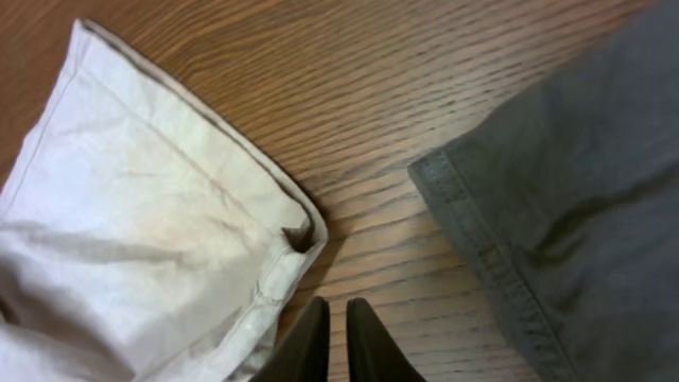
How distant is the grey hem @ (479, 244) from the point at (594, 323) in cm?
My estimate is 5.2 centimeters.
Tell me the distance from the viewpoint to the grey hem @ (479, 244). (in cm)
About 15.3 centimeters from the camera.
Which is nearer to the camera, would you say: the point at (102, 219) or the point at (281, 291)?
Looks like the point at (281, 291).
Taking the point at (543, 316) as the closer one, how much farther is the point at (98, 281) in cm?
About 11.4 centimeters further away.
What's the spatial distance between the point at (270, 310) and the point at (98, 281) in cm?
My estimate is 15.8 centimeters.
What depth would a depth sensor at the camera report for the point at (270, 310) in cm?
That's 19.4 centimeters.
